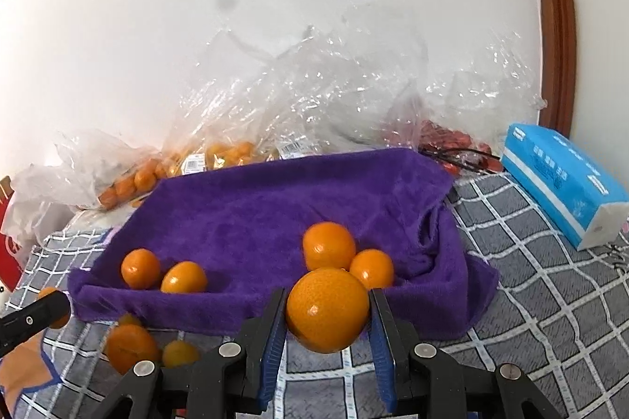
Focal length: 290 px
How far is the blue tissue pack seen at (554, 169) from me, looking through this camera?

20.8 cm.

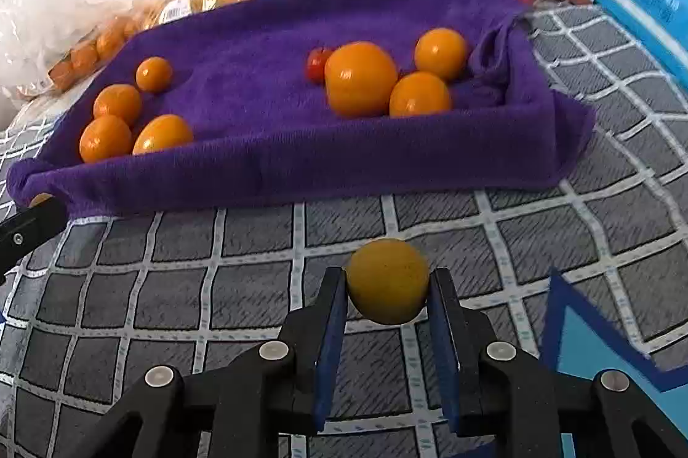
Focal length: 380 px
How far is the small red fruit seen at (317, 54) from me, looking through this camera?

22.9 cm.

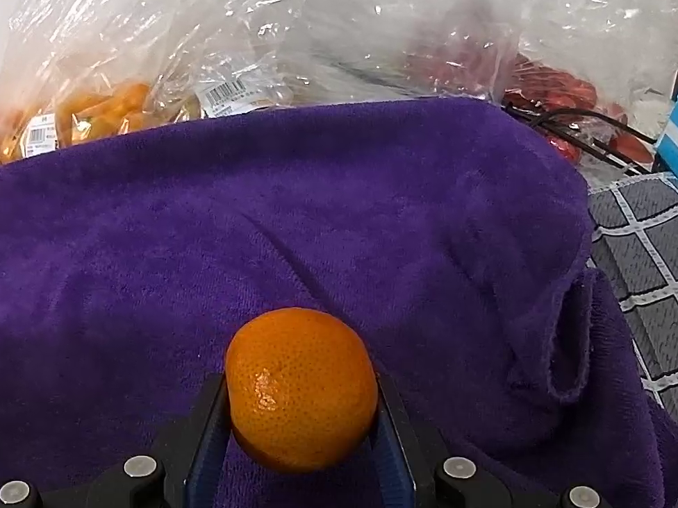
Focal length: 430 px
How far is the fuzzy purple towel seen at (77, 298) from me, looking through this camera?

18.3 cm.

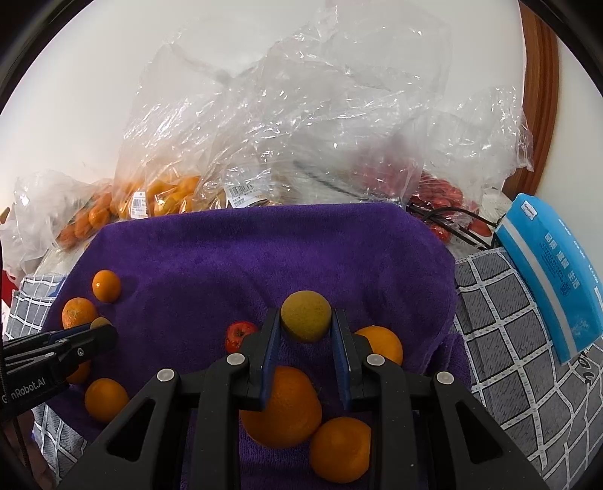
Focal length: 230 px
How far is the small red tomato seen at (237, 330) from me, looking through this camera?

12.8 cm.

